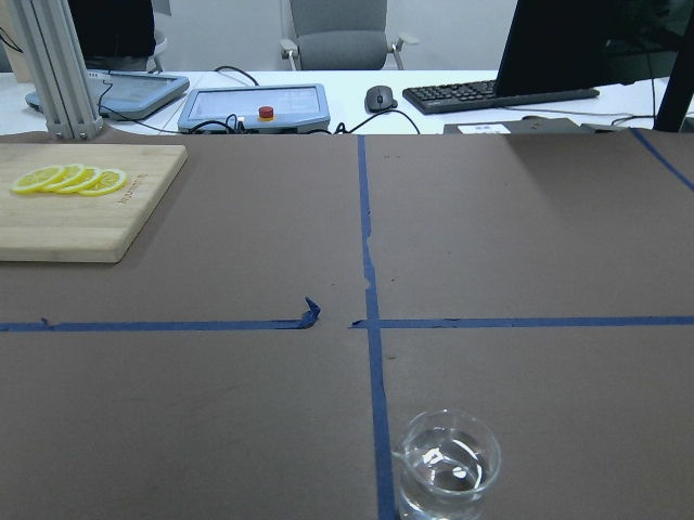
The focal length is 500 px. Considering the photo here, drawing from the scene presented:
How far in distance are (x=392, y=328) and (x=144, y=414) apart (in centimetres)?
19.3

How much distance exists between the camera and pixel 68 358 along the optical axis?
38.0 cm

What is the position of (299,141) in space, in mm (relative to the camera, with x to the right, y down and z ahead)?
(-69, -166, 712)

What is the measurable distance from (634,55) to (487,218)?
1.580ft

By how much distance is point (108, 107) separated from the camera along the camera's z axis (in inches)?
40.54

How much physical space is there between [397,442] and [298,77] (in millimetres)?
1138

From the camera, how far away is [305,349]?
0.389 metres

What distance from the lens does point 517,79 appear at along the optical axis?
29.80 inches

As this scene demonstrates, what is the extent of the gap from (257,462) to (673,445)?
26.7cm

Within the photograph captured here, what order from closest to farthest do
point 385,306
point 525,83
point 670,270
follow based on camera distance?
point 385,306 < point 670,270 < point 525,83

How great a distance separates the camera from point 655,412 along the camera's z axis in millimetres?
343

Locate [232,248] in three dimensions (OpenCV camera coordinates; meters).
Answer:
(-0.115, -0.010, 0.499)

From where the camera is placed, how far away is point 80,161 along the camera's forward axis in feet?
2.020

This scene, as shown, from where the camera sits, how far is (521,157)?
0.675m

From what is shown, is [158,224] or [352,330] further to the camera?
[158,224]

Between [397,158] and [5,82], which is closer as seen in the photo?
[397,158]

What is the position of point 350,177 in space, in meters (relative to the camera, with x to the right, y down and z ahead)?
(0.003, -0.102, 0.627)

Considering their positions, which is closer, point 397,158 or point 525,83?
point 397,158

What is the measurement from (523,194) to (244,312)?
0.361 m

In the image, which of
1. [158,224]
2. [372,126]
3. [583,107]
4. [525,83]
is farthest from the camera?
[583,107]

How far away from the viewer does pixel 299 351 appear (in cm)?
38.8

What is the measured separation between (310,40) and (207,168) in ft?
5.779

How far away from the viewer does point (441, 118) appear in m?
1.069
